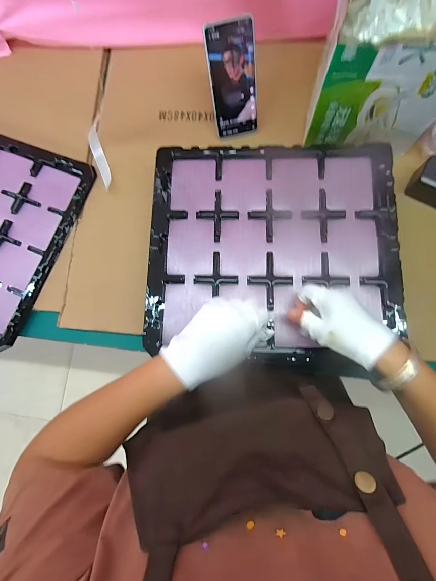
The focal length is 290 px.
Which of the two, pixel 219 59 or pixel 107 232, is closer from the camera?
pixel 219 59

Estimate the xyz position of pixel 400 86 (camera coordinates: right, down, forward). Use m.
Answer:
(0.248, -0.277, 0.392)

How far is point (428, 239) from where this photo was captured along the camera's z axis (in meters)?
0.516

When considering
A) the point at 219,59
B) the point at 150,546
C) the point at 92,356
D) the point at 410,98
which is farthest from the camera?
the point at 92,356

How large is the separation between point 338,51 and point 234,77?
19.0 cm

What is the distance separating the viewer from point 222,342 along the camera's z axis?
0.351 meters

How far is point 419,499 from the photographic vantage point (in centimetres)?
24.1

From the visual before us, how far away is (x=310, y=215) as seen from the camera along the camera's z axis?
45.0 cm

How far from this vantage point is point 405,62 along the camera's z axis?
1.171ft

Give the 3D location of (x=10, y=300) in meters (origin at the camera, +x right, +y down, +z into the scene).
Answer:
(-0.379, 0.019, 0.527)

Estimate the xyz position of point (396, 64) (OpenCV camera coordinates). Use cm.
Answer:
(22.5, -28.4, 36.2)

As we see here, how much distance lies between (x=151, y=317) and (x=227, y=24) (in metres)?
0.458

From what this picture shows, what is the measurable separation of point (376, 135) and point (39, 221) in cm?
62.0

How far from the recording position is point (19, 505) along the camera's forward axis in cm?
28.2

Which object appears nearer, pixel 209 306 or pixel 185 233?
pixel 209 306

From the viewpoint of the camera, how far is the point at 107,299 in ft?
1.876

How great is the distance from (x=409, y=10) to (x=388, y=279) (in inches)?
13.56

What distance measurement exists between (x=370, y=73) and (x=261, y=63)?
21.5cm

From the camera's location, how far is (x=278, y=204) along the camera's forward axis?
0.458 metres

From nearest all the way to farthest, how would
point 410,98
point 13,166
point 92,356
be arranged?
point 410,98
point 13,166
point 92,356

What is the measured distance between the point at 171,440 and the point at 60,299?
0.351 meters

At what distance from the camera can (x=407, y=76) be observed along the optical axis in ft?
1.232

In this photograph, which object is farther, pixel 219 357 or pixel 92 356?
pixel 92 356
